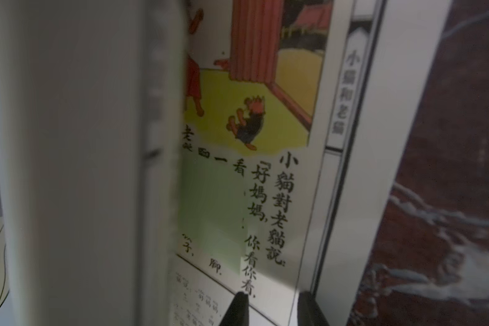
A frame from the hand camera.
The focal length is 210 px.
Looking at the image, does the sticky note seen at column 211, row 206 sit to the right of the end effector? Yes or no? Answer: no
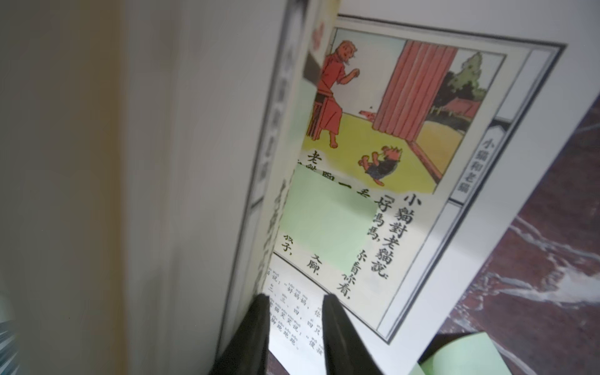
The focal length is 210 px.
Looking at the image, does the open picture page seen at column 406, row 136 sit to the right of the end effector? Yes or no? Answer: yes
